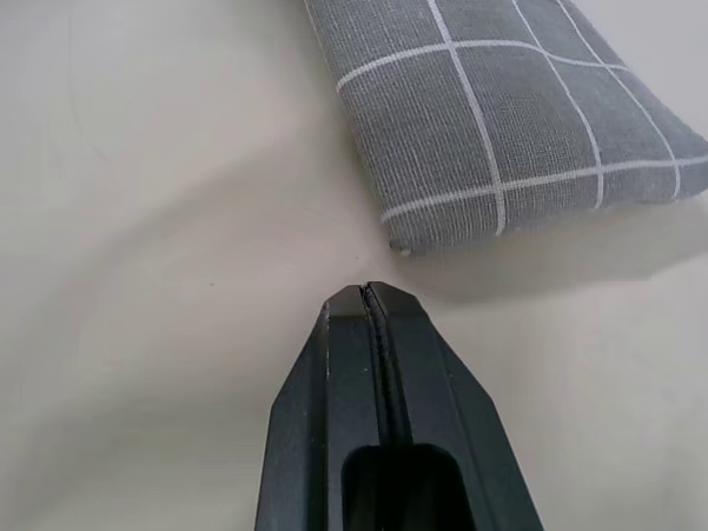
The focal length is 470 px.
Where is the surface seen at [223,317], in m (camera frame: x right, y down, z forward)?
(-0.031, 0.012, 0.109)

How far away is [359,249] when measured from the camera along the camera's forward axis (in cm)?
12.4

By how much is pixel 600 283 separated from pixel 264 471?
127 millimetres

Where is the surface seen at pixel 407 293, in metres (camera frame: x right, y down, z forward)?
(0.010, 0.005, 0.085)

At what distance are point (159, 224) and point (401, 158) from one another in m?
0.063

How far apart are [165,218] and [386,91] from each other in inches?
2.57

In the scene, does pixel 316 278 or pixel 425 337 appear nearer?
pixel 425 337

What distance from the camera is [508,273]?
136 mm

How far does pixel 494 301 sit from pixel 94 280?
102 millimetres

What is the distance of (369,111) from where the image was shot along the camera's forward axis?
0.118 meters

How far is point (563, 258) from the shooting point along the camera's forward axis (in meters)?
0.147

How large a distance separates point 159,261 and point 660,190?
0.147 m

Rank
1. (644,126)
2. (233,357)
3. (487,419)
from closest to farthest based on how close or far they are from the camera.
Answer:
(487,419)
(233,357)
(644,126)

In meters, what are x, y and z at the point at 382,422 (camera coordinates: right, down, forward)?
(0.004, 0.021, 0.062)

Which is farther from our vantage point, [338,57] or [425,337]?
[338,57]

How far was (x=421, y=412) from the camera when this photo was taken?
0.201 feet

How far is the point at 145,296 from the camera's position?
10.8cm

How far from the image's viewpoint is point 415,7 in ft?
0.413

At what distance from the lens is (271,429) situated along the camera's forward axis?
0.207 feet

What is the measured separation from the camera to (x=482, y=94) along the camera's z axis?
118 millimetres

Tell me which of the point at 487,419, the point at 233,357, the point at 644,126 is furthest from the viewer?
the point at 644,126

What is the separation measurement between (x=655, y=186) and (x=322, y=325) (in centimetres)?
12.2
